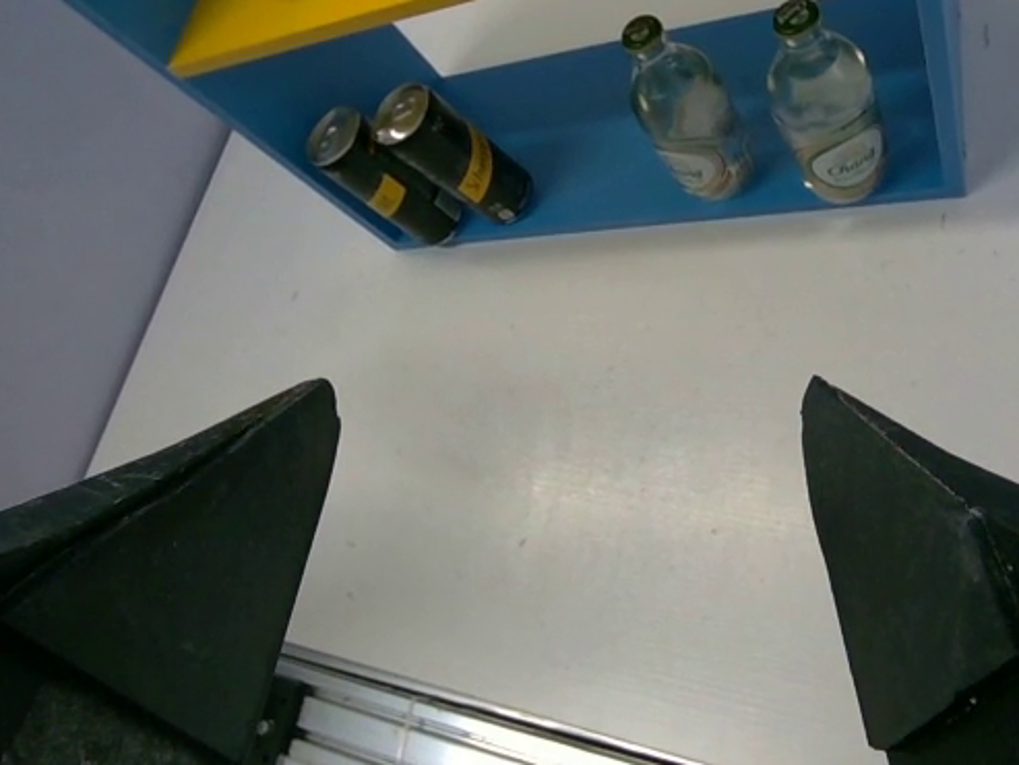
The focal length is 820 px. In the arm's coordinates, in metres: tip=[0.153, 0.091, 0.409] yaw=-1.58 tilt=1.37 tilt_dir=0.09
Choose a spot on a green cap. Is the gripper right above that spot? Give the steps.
Green cap: pixel (798, 15)
Spot straight below the gripper: (885, 618)
Error right in the picture ≈ 0.022 m (measured in the arm's xy plane; from this camera angle, the point appears left of the landing spot)
Error up in the picture ≈ 0.305 m
Picture right, in the arm's axes = (cos(yaw), sin(yaw)) = (cos(-1.58), sin(-1.58)) = (-0.009, -1.000)
Picture up, in the arm's axes = (-sin(yaw), cos(yaw)) = (1.000, -0.009)
Move = error right × picture right + error up × picture up = 0.022 × (-0.009, -1.000) + 0.305 × (1.000, -0.009) = (0.305, -0.025) m
New position = tip + move = (0.153, 0.091) + (0.305, -0.025) = (0.458, 0.066) m
Length of the move = √(0.305² + (-0.025)²) = 0.306 m
Lined up (within 0.02 m)? 0.306 ≥ 0.02, so no
